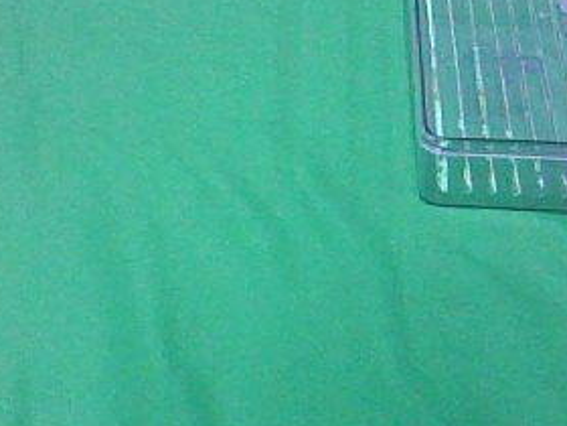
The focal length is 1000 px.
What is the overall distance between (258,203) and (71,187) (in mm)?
87

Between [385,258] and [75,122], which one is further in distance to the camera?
[75,122]

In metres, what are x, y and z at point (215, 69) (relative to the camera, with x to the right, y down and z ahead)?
(-0.035, -0.073, 0.509)

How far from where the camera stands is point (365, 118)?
491 millimetres

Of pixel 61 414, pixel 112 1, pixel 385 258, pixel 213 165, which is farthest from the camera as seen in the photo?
pixel 112 1

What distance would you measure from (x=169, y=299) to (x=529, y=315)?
0.151m

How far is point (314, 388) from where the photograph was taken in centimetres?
40.0

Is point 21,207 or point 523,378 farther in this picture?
point 21,207

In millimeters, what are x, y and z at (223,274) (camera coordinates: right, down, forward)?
(-26, 27, 431)

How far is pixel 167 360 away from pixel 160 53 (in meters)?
0.180

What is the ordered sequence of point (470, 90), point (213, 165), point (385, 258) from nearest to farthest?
point (385, 258) < point (213, 165) < point (470, 90)

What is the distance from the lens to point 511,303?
42.8 cm

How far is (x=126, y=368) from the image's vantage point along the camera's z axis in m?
0.402

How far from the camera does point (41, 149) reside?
0.471 metres

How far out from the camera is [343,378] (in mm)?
403

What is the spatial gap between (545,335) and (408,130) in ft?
0.399

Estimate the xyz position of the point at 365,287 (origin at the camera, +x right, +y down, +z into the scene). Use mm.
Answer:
(35, 31, 430)

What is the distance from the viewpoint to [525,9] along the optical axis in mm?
544

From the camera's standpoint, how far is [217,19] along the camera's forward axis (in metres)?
0.533

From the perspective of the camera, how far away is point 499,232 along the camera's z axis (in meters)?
0.450

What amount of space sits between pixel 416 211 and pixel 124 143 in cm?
14.2

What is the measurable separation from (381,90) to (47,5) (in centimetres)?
18.8
